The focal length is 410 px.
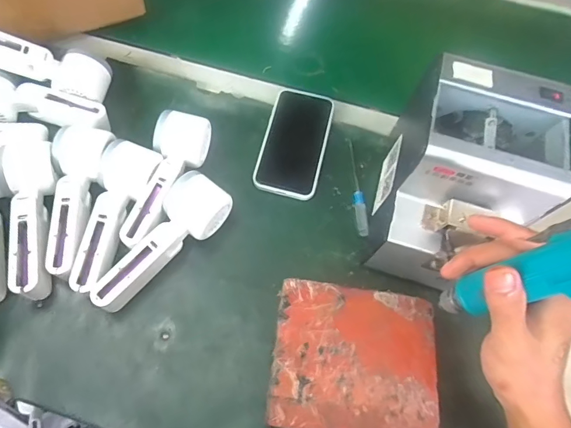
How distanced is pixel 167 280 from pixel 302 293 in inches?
5.67

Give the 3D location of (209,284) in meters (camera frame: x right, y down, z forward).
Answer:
(-0.081, 0.075, 0.431)

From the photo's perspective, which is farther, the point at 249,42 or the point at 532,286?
the point at 249,42

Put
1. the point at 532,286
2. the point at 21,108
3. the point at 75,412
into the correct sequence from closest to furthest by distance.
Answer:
the point at 532,286 → the point at 75,412 → the point at 21,108

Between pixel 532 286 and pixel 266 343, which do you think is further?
pixel 266 343

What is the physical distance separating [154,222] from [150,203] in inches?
0.82

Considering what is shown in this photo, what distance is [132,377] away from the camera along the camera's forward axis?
15.05 inches

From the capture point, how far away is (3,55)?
1.455 ft

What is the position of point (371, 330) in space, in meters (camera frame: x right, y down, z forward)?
(0.078, 0.108, 0.392)

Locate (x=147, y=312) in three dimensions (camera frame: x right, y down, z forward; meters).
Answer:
(-0.141, 0.100, 0.411)

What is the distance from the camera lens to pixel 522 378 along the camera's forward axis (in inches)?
12.41

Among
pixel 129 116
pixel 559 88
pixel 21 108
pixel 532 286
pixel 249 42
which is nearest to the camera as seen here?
pixel 532 286

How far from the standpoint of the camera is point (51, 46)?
1.805 ft

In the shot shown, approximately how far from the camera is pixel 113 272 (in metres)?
0.385

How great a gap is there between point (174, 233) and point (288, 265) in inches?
5.11

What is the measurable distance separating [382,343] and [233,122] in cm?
30.6

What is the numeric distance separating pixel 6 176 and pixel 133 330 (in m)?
0.206

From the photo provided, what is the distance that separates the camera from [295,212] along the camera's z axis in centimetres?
48.8

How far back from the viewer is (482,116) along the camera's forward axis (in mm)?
427

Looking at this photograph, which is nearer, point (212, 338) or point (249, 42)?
point (212, 338)

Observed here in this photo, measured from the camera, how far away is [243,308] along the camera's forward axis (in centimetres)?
42.6

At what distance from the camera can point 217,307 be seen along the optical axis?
42.4 cm

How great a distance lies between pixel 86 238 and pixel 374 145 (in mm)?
353
